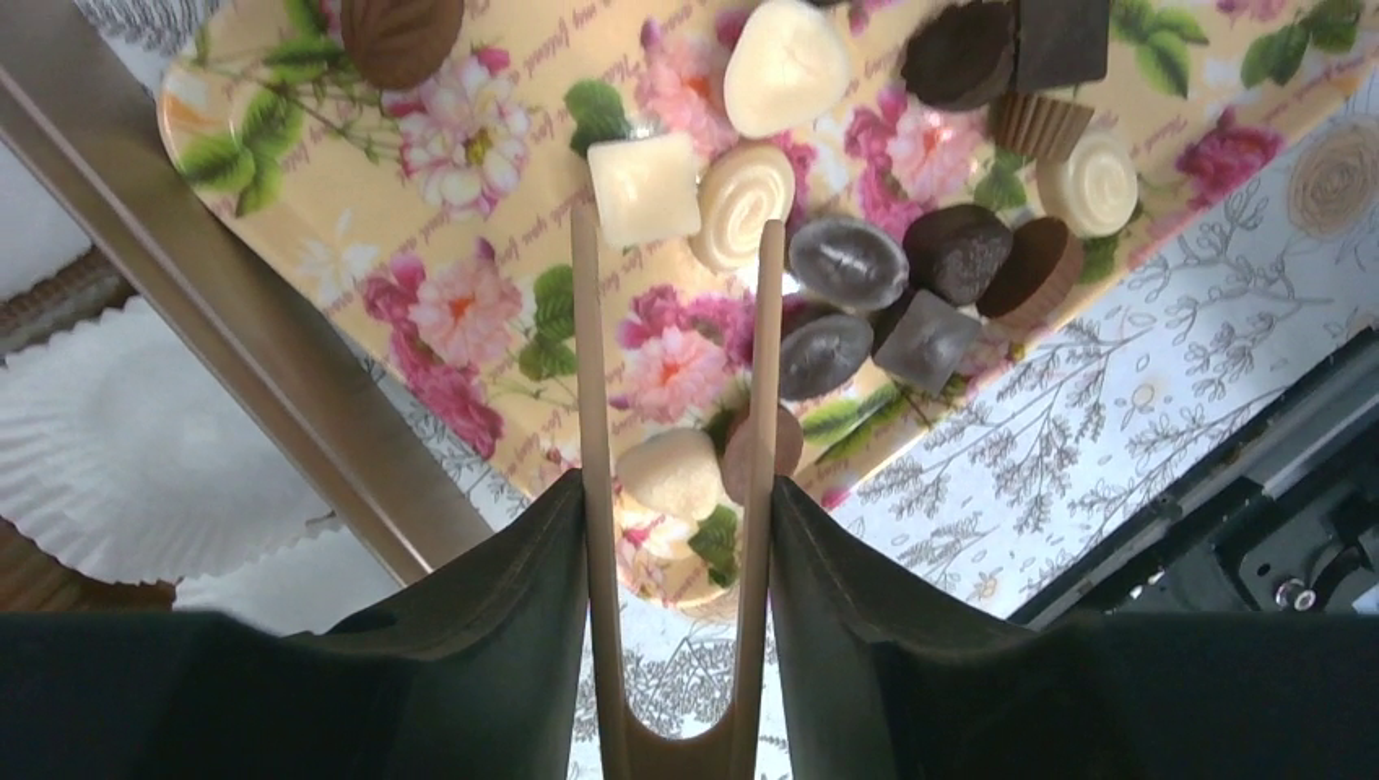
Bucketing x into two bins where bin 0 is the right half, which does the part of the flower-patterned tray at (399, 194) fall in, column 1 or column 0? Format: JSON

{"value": "column 1"}

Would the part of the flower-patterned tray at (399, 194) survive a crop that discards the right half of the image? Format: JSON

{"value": "yes"}

